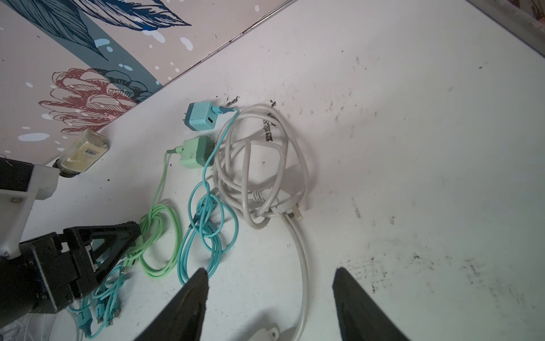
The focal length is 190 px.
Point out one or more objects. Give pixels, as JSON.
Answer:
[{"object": "white cord coil", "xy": [259, 165]}]

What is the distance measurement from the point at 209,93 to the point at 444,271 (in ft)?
1.298

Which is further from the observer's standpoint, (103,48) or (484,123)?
(103,48)

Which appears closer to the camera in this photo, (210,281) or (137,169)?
(210,281)

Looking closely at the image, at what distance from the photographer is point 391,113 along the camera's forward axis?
0.225 metres

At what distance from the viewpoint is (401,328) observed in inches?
6.38

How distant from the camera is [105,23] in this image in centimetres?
35.8

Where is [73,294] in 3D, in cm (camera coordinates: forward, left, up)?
(18.4, 19.2, -11.5)

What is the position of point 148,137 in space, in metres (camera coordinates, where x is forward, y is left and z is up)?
(0.388, 0.250, 0.057)

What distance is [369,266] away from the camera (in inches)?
7.28

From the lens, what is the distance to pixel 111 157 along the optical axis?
413 mm

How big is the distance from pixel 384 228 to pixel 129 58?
0.550 meters

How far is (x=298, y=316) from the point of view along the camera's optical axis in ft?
0.634

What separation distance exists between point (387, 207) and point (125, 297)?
36.9 cm

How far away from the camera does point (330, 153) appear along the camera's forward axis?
0.777ft

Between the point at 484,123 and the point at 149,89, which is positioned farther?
the point at 149,89

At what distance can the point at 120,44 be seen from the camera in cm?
38.9

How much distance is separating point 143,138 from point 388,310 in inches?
18.38
